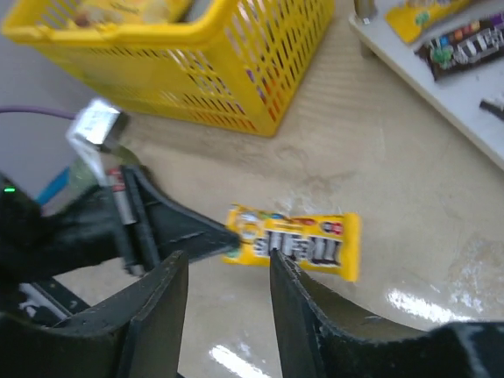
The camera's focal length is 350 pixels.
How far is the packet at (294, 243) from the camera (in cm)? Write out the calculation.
Actual size ≈ 10.3 cm
Edge pixels: (242, 239), (359, 248)
Size in the image = √((359 − 242)² + (248 − 239)²) = 117 px
Depth = focal length × actual size ÷ size in the image = 350 × 10.3 ÷ 117 = 30.8 cm
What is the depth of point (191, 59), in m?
0.381
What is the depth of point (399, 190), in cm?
41.6
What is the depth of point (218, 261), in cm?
49.1
